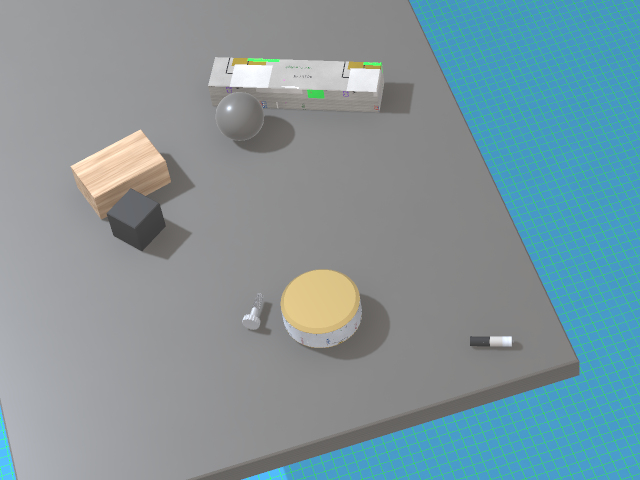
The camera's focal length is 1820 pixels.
**From the camera, how far is the block located at (120, 172)?
A. 1.47 m
B. 2.07 m
C. 0.74 m
D. 1.05 m**
B.

**Range to the can located at (321, 308)?
A. 1.00 m
B. 1.93 m
C. 0.52 m
D. 3.71 m**
B.

**Depth reading at the box located at (300, 83)?
A. 5.71 m
B. 2.13 m
C. 9.35 m
D. 3.49 m**
B.

